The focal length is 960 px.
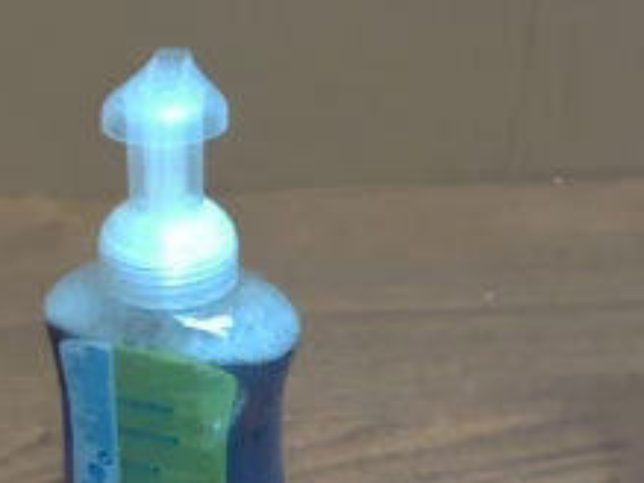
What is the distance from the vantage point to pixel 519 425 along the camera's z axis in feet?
1.368

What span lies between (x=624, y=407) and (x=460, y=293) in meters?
0.110

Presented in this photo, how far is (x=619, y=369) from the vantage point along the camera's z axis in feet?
1.510

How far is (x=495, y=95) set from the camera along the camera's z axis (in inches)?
24.87

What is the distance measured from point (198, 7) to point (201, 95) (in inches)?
12.44

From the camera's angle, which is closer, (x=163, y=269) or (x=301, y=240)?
(x=163, y=269)

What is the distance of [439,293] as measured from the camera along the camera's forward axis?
0.517 metres

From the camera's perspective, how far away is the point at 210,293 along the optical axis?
283mm

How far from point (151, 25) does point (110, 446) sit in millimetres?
333

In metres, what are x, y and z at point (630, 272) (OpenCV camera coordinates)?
(0.159, 0.018, 0.549)

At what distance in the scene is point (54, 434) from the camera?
1.260ft

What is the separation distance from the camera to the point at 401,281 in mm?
524

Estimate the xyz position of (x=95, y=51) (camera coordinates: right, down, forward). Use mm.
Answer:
(-137, -115, 569)

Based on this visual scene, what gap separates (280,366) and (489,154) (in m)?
0.389

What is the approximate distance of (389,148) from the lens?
635 millimetres

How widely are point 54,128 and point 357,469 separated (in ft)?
1.036

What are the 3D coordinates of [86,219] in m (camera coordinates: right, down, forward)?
(-0.145, -0.014, 0.574)

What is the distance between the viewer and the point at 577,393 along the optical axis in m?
0.441

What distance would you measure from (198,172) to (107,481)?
110mm
